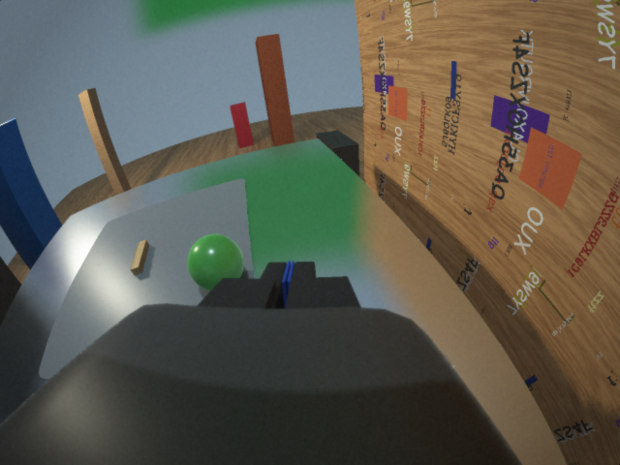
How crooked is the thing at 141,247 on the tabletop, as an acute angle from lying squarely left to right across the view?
around 69°
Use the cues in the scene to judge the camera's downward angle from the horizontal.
around 38°
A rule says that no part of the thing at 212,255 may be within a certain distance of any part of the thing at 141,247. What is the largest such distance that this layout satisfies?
around 4.3 inches
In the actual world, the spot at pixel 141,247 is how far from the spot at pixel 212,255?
around 7.3 inches
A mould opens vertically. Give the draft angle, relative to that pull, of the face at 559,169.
around 0°
